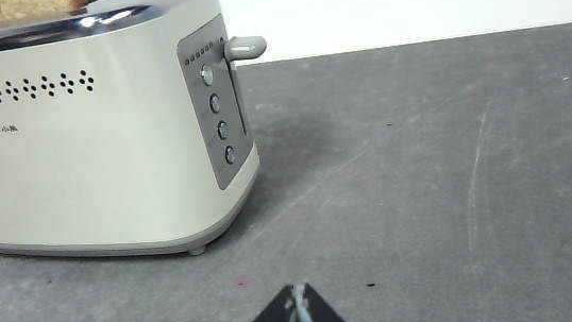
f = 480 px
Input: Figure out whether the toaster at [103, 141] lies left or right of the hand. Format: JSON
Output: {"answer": "left"}
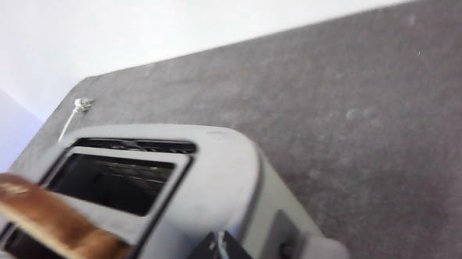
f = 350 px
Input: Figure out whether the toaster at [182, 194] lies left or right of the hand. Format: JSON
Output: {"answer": "left"}
